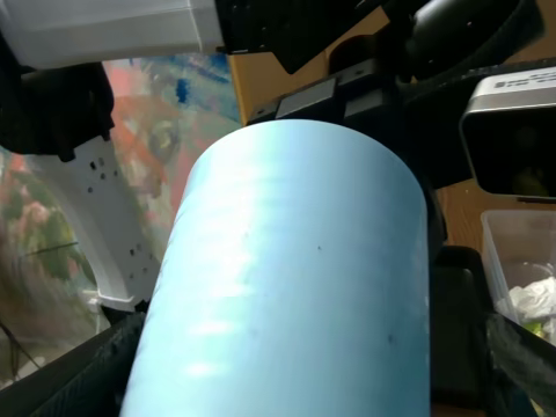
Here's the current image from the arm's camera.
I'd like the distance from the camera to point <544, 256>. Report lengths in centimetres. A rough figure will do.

59 centimetres

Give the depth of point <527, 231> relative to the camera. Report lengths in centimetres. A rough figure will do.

59 centimetres

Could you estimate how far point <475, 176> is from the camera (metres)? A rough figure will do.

0.14 metres

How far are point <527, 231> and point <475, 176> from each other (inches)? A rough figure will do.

22 inches

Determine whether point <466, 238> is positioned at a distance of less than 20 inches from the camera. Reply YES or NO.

NO

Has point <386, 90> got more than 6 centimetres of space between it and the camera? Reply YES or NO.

YES

